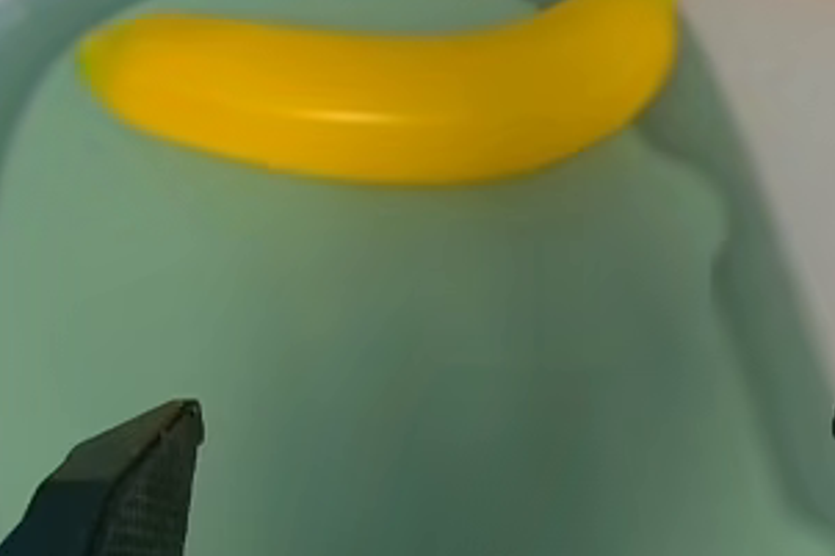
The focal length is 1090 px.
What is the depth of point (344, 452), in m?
0.265
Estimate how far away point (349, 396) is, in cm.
27.1
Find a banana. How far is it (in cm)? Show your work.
Pixel: (380, 109)
Opposite edges: (130, 126), (676, 41)
Apparent span = sqrt((676 - 130)^2 + (126 - 41)^2) = 553 px
True span ≈ 14.8 cm
Distance from the camera = focal length * true span / apparent span = 1090 * 14.8 / 553 = 29.2 cm
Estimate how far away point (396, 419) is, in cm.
26.8
